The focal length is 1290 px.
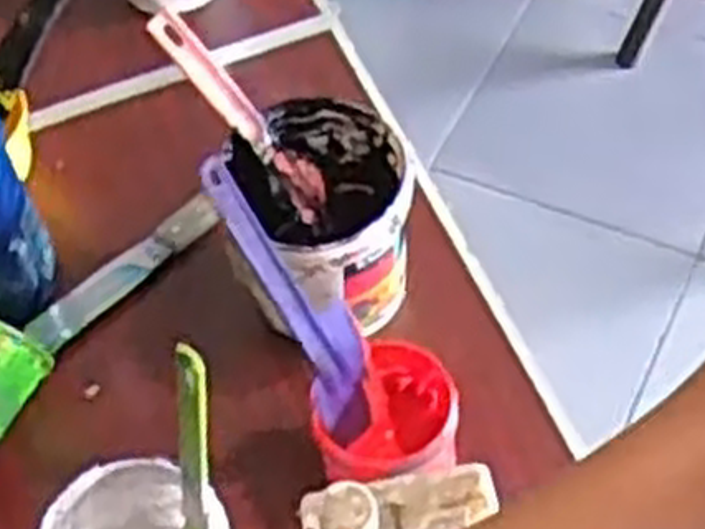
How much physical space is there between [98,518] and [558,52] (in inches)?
56.30

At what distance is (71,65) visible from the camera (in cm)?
117.9

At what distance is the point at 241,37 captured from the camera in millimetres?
1103

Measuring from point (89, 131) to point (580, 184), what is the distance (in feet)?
3.15

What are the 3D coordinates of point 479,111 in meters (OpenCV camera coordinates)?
(0.185, -0.222, 1.886)

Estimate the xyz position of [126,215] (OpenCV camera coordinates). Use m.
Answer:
(-0.174, -0.037, 1.001)

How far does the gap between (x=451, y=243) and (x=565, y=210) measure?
891 millimetres

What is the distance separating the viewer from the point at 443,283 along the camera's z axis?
942mm

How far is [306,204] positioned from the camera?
87.5 centimetres

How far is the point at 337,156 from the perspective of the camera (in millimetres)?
890

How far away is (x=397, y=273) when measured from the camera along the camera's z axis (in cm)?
88.4

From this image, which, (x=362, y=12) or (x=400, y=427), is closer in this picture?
(x=400, y=427)

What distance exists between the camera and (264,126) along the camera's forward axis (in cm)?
85.0

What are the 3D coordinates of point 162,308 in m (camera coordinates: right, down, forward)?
(-0.132, 0.030, 0.898)

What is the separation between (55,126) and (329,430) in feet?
1.27

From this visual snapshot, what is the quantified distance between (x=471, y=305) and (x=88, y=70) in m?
0.45

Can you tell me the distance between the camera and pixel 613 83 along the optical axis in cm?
189.7

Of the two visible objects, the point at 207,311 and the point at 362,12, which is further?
the point at 362,12

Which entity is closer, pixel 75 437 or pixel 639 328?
pixel 75 437

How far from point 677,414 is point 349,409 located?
1.579 ft

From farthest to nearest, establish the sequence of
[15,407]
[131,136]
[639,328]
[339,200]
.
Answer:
[639,328] > [131,136] > [339,200] > [15,407]

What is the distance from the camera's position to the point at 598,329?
1.71 m

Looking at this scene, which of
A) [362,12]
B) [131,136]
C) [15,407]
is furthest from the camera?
[362,12]
